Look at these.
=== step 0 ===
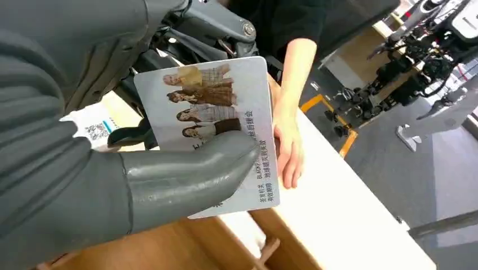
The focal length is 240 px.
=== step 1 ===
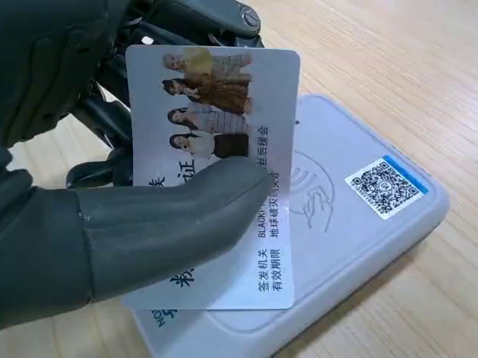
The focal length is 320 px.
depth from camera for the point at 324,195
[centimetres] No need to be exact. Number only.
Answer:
15
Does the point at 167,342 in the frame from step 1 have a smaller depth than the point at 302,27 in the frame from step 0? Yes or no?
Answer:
yes
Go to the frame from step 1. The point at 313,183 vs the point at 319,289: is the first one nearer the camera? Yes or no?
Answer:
no
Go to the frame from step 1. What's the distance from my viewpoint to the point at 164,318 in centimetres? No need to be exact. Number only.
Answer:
12
